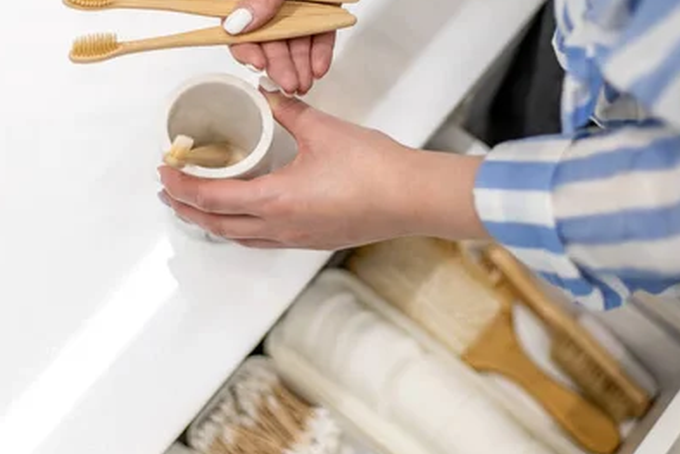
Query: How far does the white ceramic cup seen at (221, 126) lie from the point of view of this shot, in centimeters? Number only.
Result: 89.8
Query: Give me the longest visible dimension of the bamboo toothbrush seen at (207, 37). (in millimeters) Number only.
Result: 185
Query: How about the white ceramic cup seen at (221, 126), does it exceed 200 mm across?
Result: No.
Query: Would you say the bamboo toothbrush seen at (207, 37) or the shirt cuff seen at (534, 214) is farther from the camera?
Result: bamboo toothbrush
